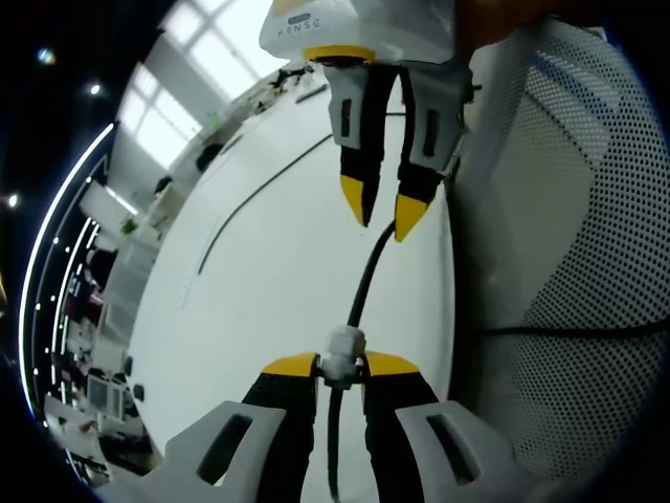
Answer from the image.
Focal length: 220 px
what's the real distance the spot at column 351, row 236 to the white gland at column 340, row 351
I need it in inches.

8.3

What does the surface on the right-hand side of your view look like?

It is pale and covered in a mesh-like pattern of many small dark holes.

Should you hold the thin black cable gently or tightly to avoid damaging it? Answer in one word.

Gently

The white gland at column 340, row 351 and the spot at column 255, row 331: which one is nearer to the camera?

white gland at column 340, row 351

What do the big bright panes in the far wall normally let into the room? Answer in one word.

Light

